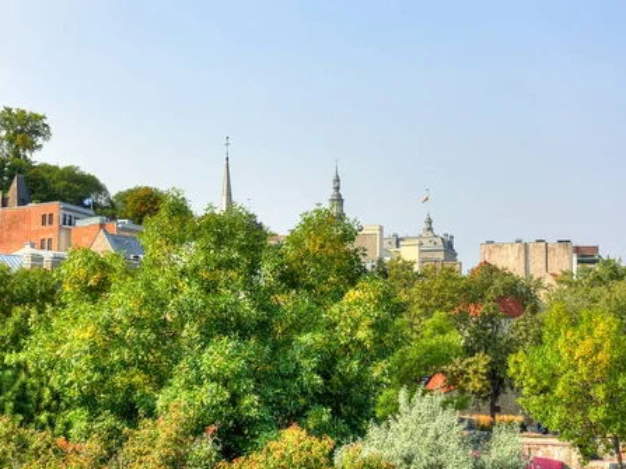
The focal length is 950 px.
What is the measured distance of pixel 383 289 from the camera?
2419cm

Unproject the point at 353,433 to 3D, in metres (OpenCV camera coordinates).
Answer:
(1.00, 4.91, 23.58)

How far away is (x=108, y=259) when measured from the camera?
26768mm

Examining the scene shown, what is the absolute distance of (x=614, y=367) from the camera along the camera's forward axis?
112 feet

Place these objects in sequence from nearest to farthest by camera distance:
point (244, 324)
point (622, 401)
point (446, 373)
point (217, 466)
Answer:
point (217, 466) < point (244, 324) < point (622, 401) < point (446, 373)

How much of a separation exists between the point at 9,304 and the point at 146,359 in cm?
1095

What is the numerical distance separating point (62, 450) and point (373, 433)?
6515 millimetres

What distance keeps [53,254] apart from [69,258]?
37017 millimetres

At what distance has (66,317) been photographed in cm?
2481

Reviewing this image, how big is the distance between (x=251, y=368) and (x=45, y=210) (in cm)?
6039

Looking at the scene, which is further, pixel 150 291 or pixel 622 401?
pixel 622 401

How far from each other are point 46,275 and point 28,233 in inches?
1805

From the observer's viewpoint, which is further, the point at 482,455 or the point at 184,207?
the point at 184,207

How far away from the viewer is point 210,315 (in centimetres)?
2232

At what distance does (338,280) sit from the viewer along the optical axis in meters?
25.7

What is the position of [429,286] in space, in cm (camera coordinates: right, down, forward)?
(645, 288, 5330)

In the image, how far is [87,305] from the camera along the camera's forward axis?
2399 cm

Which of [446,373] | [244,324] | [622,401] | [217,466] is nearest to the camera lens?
[217,466]

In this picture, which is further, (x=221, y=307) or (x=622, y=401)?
(x=622, y=401)

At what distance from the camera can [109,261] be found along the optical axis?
26.7 m

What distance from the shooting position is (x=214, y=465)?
19.6 m

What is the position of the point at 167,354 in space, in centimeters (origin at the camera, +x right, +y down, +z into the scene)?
(-344, 285, 2240)

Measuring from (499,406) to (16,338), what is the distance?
34.3 meters
